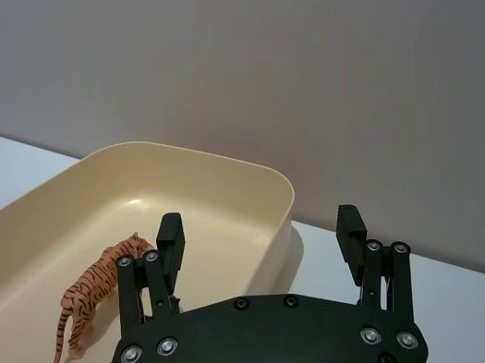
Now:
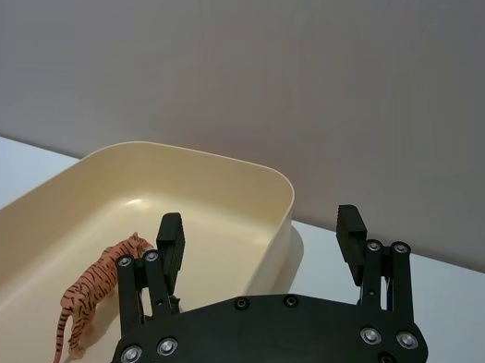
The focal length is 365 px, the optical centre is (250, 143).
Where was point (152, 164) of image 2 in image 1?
[152, 165]
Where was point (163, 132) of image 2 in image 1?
[163, 132]
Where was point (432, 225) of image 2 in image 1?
[432, 226]
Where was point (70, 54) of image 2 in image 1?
[70, 54]
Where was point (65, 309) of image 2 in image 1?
[65, 310]
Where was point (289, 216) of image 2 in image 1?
[289, 216]
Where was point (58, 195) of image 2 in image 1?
[58, 195]
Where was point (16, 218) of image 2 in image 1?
[16, 218]
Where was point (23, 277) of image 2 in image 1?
[23, 277]
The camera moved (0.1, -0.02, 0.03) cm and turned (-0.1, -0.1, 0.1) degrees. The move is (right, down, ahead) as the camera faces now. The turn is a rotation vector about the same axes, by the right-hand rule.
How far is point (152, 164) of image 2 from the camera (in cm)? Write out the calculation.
Match in image 1: (152, 165)
Lens distortion: small
With the camera's turn undone = (152, 165) rotated by (0.1, 0.1, -0.1) degrees = (153, 165)
Shift in x = 153 - 152 = 1 px, too small to triangulate
Depth by eye: about 43.6 cm
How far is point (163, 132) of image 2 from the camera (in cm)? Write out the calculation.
Match in image 1: (163, 132)
Lens distortion: small
With the camera's turn undone = (163, 132) rotated by (0.1, 0.1, -0.1) degrees = (164, 132)
Shift in x = 164 - 163 = 1 px, too small to triangulate
Depth by eye: about 45.3 cm
